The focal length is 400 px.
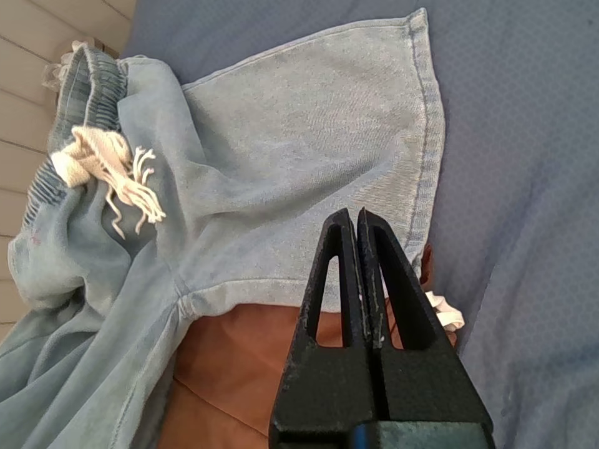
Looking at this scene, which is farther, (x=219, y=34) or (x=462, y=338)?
(x=219, y=34)

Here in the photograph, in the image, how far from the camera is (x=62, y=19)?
0.934 m

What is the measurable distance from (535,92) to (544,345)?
0.172 meters

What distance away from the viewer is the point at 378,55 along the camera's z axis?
320mm

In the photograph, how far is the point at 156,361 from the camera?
1.139 feet

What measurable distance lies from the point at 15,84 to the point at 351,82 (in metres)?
0.874

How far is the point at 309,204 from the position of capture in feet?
1.128

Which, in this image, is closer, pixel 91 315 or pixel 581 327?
pixel 581 327

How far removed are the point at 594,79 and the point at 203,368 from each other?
1.273ft

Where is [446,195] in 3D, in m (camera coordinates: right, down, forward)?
(0.108, -0.021, 0.288)

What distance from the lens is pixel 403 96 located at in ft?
1.004

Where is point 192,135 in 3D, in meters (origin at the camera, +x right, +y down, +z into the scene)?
(-0.101, -0.085, 0.386)

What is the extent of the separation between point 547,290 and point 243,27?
375 mm

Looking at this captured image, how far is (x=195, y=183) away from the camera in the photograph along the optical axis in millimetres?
370

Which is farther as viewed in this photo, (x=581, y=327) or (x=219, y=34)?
(x=219, y=34)

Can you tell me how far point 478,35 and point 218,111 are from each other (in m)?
0.248

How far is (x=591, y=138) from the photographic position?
24.9 centimetres

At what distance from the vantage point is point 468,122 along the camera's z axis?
290 mm

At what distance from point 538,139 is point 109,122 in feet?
1.297

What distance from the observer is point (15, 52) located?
876mm

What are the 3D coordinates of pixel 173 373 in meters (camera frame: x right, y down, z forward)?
(-0.122, 0.144, 0.393)
